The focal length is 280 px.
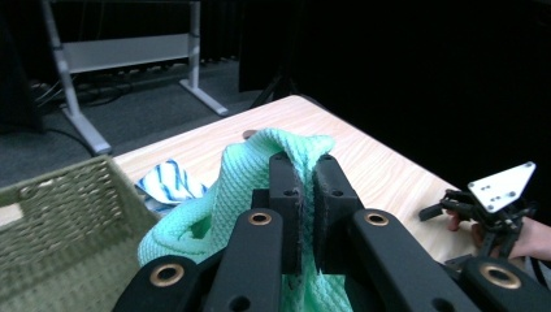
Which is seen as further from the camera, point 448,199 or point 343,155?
point 343,155

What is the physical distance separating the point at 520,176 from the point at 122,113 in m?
1.816

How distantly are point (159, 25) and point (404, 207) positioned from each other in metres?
1.787

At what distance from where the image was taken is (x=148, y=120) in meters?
1.672

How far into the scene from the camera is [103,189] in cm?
33.3

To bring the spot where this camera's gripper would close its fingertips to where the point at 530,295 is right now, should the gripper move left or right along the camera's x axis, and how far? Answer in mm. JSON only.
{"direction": "right", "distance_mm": 36}

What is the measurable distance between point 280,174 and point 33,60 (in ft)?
6.573

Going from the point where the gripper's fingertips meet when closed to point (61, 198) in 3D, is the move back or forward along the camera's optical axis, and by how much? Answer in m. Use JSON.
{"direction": "forward", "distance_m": 0.188}

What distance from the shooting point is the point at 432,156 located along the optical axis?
140.6cm

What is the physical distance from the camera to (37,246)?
31.3 centimetres

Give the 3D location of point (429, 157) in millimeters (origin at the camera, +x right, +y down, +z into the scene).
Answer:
(775, 9, 1415)

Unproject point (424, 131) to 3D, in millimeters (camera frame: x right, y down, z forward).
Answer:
(736, -120, 1390)

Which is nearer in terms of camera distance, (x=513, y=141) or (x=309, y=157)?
(x=309, y=157)

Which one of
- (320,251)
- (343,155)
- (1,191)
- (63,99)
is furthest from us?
(63,99)

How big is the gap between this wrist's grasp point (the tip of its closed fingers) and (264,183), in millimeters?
19

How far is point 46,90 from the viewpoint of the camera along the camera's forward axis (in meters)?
1.591

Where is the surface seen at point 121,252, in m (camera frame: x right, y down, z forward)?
(-0.191, 0.120, 0.348)

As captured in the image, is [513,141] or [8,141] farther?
[8,141]

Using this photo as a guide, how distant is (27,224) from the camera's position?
0.292 m

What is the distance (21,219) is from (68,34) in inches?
61.87

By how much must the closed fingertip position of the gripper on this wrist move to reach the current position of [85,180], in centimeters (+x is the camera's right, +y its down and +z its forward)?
(-22.1, 1.9, 19.7)

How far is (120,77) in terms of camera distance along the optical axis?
6.484ft

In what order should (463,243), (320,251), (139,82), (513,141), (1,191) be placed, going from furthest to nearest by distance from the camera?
1. (139,82)
2. (513,141)
3. (463,243)
4. (1,191)
5. (320,251)

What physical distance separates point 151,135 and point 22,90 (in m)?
0.567

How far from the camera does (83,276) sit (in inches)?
12.56

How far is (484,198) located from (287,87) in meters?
1.547

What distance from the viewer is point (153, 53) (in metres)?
1.725
